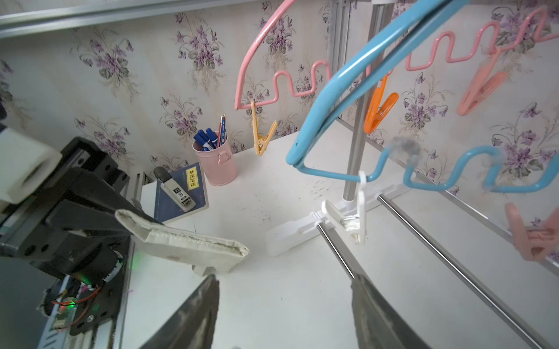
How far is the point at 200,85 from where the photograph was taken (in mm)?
589

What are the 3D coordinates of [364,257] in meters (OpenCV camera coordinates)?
(0.163, 0.155, 0.386)

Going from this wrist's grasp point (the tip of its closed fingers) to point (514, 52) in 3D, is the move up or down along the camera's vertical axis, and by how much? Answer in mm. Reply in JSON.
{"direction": "up", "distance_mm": 251}

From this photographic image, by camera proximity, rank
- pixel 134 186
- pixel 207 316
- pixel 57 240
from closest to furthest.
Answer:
pixel 207 316, pixel 57 240, pixel 134 186

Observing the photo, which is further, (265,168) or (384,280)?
(265,168)

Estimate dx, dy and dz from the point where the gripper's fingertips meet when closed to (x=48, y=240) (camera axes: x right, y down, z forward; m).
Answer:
(-0.187, 0.000, 0.062)

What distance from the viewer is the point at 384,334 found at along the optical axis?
6.4cm

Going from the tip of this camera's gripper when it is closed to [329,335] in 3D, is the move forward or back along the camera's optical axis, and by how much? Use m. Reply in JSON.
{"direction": "forward", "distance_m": 0.210}

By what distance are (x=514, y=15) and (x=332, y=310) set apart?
1.842 feet

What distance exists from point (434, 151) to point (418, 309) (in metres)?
0.373

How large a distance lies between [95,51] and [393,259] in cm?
78.1

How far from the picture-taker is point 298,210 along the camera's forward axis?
18.92 inches

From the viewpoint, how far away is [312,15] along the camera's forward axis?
2.009 feet

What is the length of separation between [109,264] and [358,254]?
1.618ft

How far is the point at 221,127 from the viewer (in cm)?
52.1

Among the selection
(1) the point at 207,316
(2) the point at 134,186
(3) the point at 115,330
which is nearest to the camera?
(1) the point at 207,316

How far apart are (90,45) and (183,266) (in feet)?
1.693

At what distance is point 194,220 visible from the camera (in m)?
0.487

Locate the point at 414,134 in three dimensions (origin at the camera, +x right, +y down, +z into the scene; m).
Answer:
(0.375, -0.101, 0.552)

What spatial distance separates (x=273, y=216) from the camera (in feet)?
1.562

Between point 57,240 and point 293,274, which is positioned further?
point 293,274

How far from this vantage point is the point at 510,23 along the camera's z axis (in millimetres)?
340

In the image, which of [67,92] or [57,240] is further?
[67,92]

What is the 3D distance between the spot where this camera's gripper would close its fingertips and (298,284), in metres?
0.303

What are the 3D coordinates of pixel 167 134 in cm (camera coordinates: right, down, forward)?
(-36.2, -11.6, 62.5)

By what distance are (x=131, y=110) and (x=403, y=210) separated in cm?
75.2

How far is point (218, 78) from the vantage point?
1.968ft
